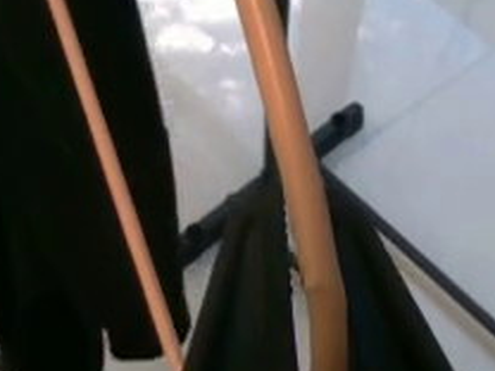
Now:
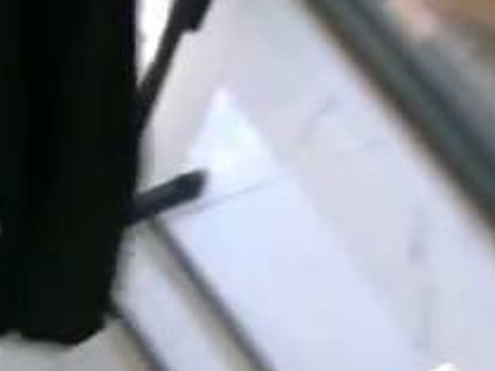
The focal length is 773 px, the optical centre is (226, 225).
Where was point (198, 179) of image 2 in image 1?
[355, 113]
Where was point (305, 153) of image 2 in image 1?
[467, 48]
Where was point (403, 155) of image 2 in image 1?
out of view
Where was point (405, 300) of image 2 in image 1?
out of view
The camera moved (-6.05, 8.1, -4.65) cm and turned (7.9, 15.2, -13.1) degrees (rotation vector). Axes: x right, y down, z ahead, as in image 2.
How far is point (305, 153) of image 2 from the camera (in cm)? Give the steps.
Same point in image 1: (467, 48)
Lens distortion: small
Without the rotation = (467, 48) rotated by (-7.9, -15.2, 13.1) degrees = (273, 195)
Shift in y = 195 - 153 = 42 px
Pixels from centre = 195 - 225 = -30 px
Depth = (focal length * move down - pixels from centre * move ahead) / shift = (773 * 8.1 - (-30) * (-4.65)) / 42 = (6261.3 - 139.5) / 42 = 6121.8 / 42 = 145.8 cm
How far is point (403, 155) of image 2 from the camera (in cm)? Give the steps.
Same point in image 1: out of view, so can't triangulate
Depth: about 153.1 cm
